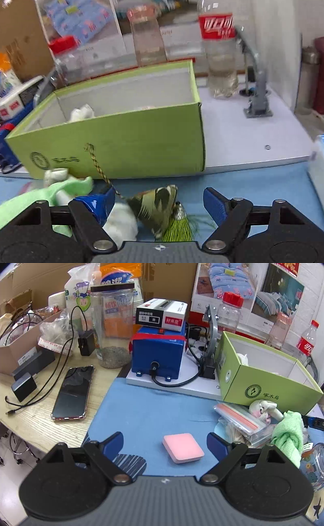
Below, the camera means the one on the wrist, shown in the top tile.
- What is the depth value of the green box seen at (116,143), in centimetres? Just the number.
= 20.2
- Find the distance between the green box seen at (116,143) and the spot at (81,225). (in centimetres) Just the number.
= 14.1
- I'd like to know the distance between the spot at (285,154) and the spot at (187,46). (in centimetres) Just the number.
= 28.2
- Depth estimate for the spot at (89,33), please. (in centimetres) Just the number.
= 41.4
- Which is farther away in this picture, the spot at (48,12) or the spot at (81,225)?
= spot at (48,12)
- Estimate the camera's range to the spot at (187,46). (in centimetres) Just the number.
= 37.1
